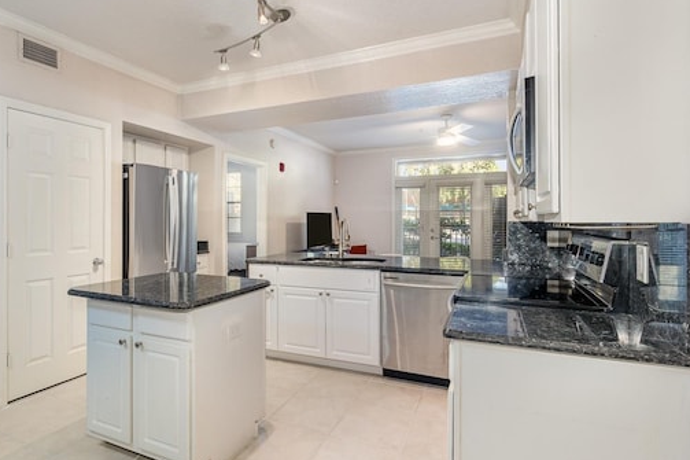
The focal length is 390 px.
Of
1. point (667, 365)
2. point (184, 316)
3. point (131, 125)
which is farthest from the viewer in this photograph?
point (131, 125)

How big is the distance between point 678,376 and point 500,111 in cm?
436

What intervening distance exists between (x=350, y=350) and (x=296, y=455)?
1271 mm

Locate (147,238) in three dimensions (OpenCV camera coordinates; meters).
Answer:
(-1.75, 0.07, 3.31)

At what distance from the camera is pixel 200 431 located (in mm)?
1708

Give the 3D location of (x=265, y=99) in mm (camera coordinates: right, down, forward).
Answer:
(-709, -1138, 3414)

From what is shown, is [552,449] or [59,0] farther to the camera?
[59,0]

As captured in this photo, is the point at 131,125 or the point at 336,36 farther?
the point at 131,125

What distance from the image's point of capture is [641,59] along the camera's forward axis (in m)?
1.13

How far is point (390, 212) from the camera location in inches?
282

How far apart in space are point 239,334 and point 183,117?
106 inches

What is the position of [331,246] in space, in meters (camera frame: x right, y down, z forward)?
(-0.24, 0.27, 6.22)

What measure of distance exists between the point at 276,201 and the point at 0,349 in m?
3.51

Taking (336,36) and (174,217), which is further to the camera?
(174,217)

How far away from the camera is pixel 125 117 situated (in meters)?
3.27

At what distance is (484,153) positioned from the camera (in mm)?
6703

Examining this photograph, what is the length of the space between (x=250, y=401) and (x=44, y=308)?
1784 millimetres

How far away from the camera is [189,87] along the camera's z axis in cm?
374

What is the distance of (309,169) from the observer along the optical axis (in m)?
6.43

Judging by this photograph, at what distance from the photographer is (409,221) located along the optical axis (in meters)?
7.14

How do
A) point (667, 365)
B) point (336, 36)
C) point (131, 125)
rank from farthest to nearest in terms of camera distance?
point (131, 125) → point (336, 36) → point (667, 365)

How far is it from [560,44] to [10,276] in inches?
127

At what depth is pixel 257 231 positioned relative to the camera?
505cm
